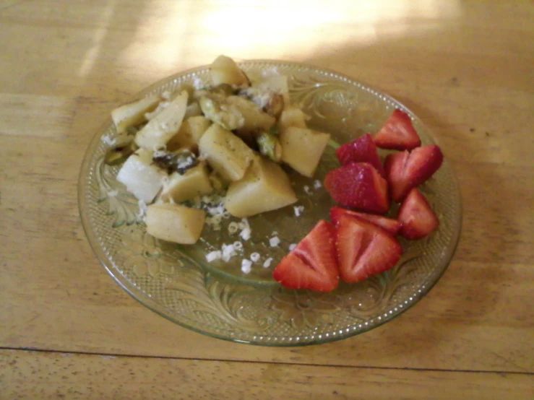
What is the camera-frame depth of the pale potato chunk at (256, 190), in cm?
35.5
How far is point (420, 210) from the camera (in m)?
0.346
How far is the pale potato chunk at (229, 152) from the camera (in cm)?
34.9
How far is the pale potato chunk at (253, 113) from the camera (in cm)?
36.0
